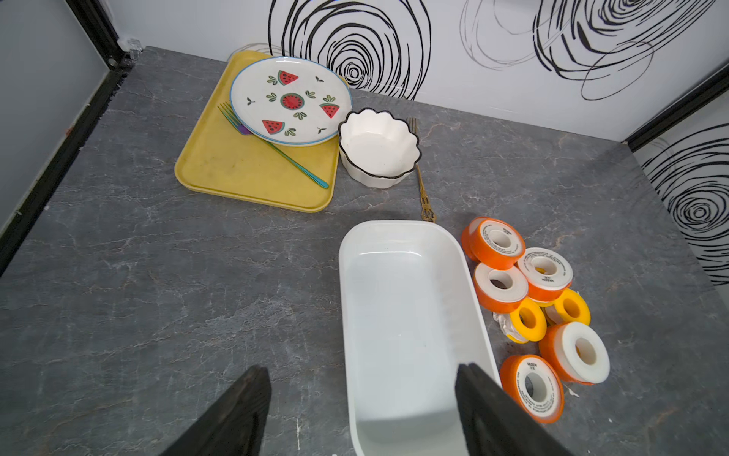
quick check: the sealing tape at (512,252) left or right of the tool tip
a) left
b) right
b
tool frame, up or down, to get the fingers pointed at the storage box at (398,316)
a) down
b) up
a
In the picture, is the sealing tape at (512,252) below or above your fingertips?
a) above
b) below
a
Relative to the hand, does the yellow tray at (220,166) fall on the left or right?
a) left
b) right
a
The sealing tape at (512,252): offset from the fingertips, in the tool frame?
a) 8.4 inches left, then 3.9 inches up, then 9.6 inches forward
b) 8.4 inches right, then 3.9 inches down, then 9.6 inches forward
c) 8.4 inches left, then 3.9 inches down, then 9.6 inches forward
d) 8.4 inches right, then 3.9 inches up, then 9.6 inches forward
b
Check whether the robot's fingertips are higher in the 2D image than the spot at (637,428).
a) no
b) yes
b
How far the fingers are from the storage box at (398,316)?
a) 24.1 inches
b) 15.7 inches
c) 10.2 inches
c
